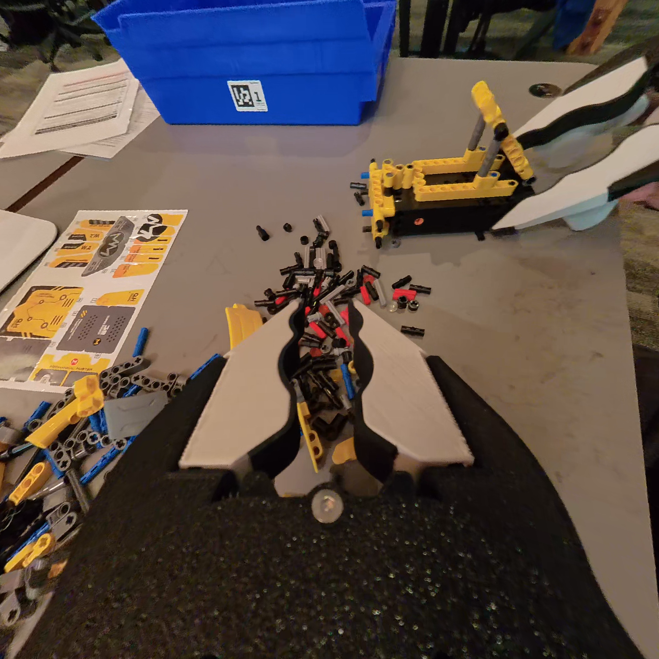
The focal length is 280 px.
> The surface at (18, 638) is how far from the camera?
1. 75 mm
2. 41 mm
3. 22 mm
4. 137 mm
4
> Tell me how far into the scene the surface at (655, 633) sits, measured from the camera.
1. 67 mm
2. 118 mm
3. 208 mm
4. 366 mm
2
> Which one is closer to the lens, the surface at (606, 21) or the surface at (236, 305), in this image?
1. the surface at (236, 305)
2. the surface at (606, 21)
1
